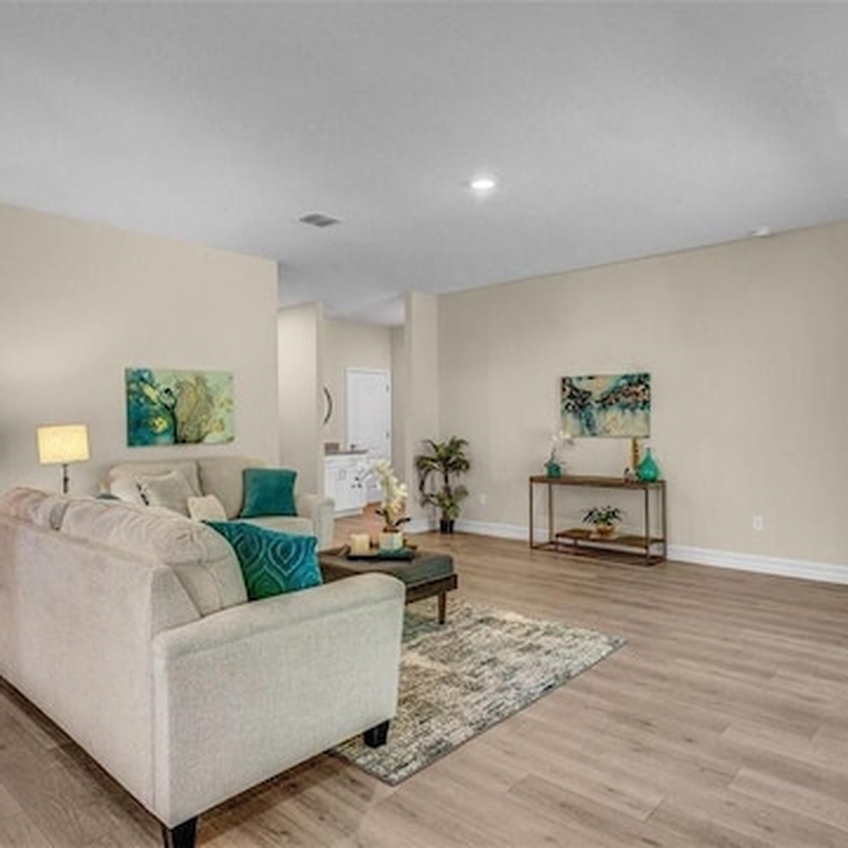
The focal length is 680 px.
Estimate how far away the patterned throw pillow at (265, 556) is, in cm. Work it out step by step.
Endpoints: (206, 522), (322, 583)
Real size: about 44.6 cm
Apparent size = sqrt((322 - 206)^2 + (583 - 522)^2) = 131 px
Distance = focal length * real size / apparent size = 680 * 44.6 / 131 = 231.5 cm
